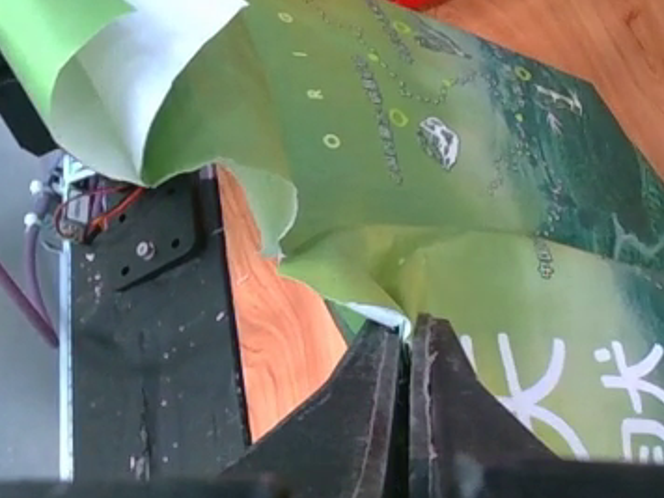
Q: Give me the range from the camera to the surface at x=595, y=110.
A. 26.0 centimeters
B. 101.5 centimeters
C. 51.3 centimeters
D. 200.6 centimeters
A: A.
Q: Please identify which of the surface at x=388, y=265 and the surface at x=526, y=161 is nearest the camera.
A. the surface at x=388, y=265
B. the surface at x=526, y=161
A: A.
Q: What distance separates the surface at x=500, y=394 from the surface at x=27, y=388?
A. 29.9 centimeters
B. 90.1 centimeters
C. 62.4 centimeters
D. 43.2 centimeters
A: D.
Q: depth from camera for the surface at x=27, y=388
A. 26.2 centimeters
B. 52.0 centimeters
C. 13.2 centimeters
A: B.
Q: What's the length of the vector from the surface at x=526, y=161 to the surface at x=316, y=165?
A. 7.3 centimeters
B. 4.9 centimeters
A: A.
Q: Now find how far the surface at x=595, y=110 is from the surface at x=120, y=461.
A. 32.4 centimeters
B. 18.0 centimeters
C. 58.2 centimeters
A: A.
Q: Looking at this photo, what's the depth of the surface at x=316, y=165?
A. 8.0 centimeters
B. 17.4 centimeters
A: B.
